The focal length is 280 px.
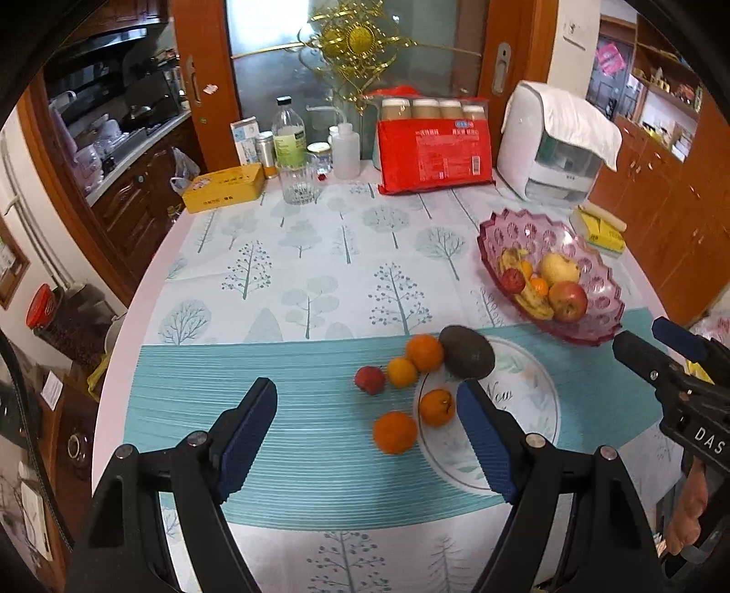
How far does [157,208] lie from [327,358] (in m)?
1.591

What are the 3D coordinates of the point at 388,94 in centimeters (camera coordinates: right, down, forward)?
(4.8, -42.0, 42.9)

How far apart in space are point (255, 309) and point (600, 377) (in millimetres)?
533

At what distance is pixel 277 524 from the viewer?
0.220 metres

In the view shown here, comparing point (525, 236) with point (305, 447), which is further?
point (525, 236)

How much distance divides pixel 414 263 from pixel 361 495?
33.4cm

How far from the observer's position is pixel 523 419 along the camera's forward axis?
0.285 metres

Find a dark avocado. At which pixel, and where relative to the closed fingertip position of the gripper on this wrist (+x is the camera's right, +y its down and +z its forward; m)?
[467, 351], offset (0.114, 0.012, 0.159)

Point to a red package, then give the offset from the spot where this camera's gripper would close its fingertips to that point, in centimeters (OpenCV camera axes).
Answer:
[433,153], offset (14.1, -34.6, 35.7)

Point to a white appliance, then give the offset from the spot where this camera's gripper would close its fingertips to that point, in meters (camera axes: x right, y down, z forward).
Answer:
(552, 146), offset (0.412, -0.389, 0.300)

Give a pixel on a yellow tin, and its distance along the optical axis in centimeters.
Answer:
[223,187], 50.8 centimeters

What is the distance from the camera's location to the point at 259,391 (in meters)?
0.099

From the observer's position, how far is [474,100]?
469 mm

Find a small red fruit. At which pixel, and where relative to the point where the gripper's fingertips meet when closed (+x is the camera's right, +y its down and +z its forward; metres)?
[369,379], offset (0.007, 0.039, 0.160)

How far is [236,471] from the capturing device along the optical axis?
0.069 metres

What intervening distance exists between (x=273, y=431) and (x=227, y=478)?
0.803ft

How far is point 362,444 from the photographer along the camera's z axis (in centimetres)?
27.7

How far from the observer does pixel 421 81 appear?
1.671 ft

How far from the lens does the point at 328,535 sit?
0.216 m

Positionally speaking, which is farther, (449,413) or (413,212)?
(413,212)

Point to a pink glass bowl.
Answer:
(593, 315)

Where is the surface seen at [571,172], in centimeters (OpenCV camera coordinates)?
(49.5, -32.5, 46.8)

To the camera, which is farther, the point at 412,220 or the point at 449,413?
the point at 412,220
